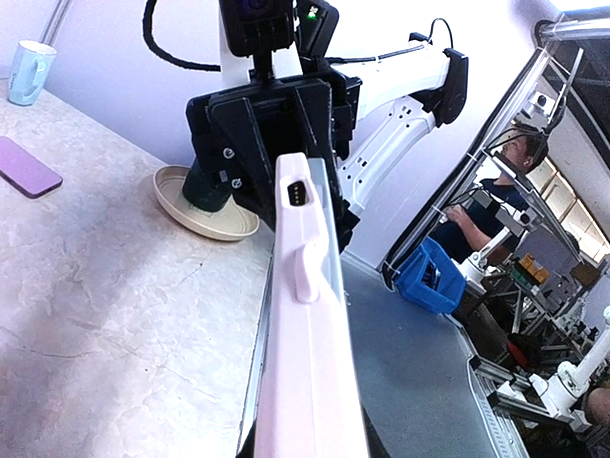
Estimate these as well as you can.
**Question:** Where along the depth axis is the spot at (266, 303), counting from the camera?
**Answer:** 45.3 cm

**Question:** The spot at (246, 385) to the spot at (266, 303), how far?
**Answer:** 15.0 cm

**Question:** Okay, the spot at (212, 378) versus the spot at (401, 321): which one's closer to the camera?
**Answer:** the spot at (212, 378)

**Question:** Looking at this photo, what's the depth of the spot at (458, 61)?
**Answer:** 41.2 cm

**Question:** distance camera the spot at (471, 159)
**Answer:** 68.5 cm

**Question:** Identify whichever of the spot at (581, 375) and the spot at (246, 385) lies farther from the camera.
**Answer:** the spot at (581, 375)

